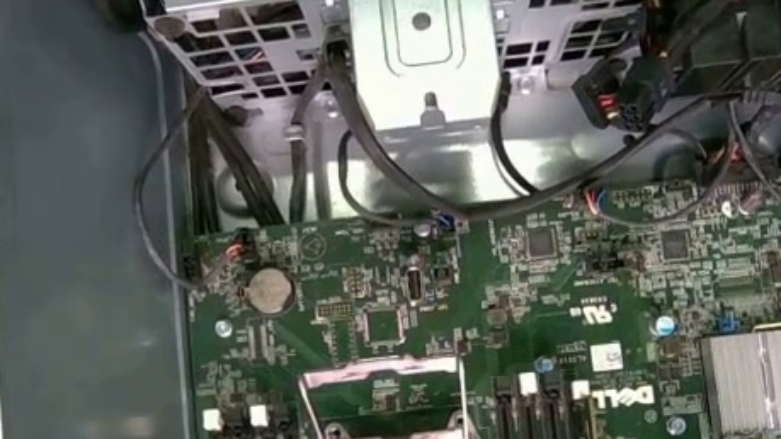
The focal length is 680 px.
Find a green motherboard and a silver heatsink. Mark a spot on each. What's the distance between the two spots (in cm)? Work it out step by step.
Green motherboard: pixel (674, 380), depth ≈ 29.3 cm
Silver heatsink: pixel (764, 376), depth ≈ 28.0 cm
Offset in the image plane ≈ 3.3 cm
Depth offset = 29.3 − 28.0 = 1.3 cm
Distance = √(offset in the image plane² + depth offset²) = √(3.3² + 1.3²) = 3.5 cm
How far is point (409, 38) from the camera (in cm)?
22.7
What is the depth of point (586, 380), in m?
0.28
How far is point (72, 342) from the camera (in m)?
0.21
